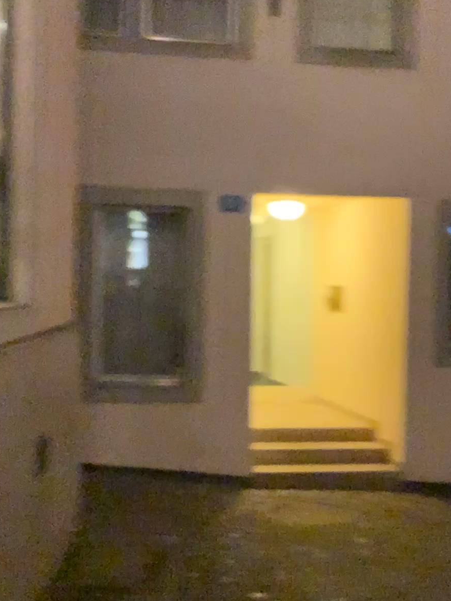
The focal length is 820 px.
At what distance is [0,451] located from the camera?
344 centimetres

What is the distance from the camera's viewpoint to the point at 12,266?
396cm

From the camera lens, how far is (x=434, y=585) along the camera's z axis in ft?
15.6

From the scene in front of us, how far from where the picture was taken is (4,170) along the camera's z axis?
12.8 feet

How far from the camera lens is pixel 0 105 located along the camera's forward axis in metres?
3.92

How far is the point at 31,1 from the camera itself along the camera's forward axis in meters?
4.38

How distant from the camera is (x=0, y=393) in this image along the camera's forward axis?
3510 mm
